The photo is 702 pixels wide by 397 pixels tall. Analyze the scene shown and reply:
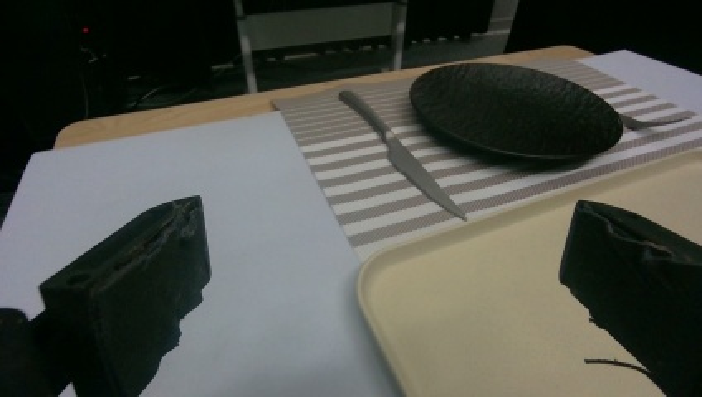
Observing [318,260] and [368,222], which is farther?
[368,222]

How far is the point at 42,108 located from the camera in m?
1.082

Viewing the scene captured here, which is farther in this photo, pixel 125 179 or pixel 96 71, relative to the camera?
pixel 96 71

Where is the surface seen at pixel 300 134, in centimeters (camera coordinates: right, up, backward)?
(-5.1, 6.5, -36.1)

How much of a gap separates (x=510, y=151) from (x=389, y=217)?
131 millimetres

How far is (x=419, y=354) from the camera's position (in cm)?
19.1

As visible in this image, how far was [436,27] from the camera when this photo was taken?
7.686 ft

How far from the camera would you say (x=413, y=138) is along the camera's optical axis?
35.9cm

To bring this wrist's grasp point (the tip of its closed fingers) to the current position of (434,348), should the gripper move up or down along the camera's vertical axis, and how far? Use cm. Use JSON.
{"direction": "down", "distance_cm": 7.3}

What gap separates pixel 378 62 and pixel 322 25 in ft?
1.958

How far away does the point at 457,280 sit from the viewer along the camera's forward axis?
0.746ft

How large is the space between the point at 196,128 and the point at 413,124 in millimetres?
225

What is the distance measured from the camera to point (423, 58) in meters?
2.214

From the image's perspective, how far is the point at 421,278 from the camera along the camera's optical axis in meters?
0.227

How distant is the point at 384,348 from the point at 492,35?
2887mm

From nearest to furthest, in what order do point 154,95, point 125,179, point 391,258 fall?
point 391,258
point 125,179
point 154,95

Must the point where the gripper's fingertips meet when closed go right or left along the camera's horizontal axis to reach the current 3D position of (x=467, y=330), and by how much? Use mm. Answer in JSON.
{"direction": "right", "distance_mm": 56}

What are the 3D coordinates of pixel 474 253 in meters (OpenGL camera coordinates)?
(0.083, -0.037, -0.244)

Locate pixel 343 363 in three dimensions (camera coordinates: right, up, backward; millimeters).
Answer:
(-4, -87, -190)

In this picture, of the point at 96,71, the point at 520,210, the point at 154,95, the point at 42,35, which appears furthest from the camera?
the point at 154,95

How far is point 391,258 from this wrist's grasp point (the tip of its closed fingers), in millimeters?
124

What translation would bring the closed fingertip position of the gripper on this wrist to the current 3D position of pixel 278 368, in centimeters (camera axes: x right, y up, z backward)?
(-4.7, -8.1, -7.4)

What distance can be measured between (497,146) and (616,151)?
0.129m

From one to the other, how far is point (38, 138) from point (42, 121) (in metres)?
0.056

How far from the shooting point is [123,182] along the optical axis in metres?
0.300

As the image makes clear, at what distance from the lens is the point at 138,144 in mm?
343

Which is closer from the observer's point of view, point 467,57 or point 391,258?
point 391,258
